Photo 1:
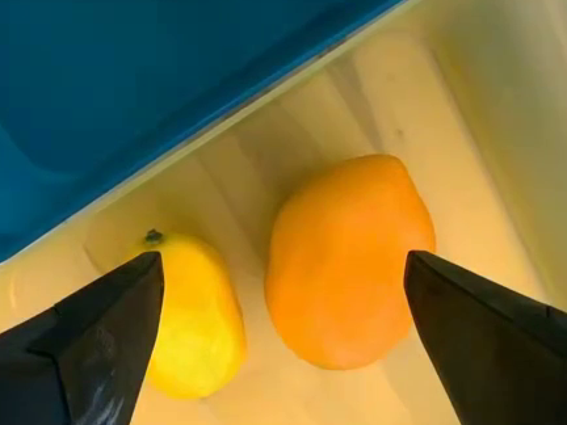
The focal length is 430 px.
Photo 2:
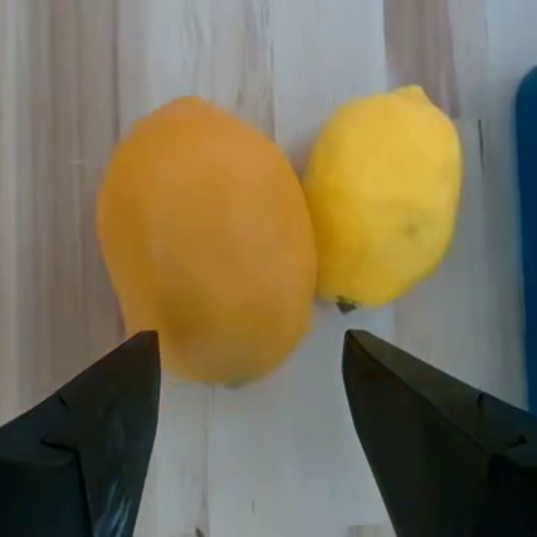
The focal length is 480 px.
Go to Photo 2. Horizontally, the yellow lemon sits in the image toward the right.
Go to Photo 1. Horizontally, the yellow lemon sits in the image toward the left.
